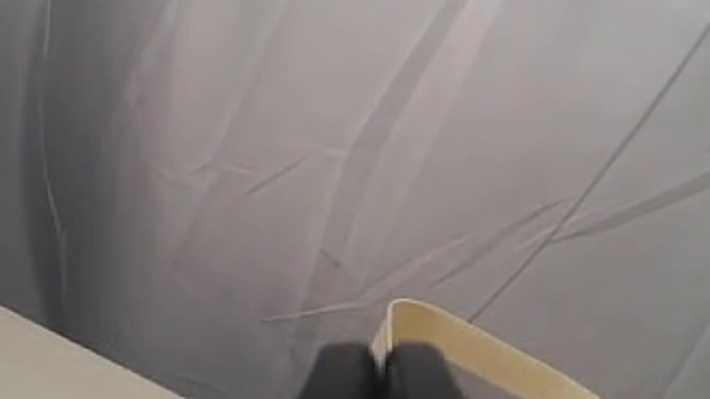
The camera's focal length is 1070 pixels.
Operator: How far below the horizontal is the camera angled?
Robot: 12 degrees.
